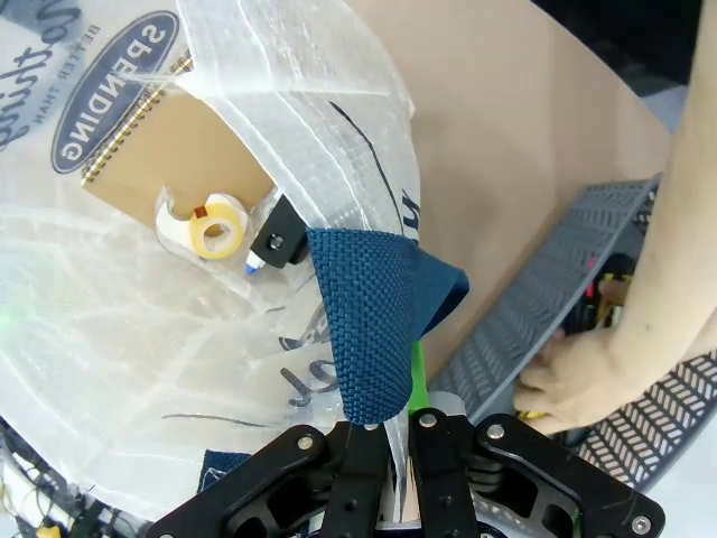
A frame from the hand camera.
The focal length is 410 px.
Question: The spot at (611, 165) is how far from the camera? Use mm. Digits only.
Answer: 346

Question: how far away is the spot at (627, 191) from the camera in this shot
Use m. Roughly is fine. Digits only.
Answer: 0.25

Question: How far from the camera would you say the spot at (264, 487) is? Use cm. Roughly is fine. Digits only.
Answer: 8

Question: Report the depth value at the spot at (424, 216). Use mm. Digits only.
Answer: 364

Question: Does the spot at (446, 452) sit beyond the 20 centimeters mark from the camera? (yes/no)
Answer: no

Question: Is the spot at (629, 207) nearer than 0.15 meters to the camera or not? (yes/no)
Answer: no

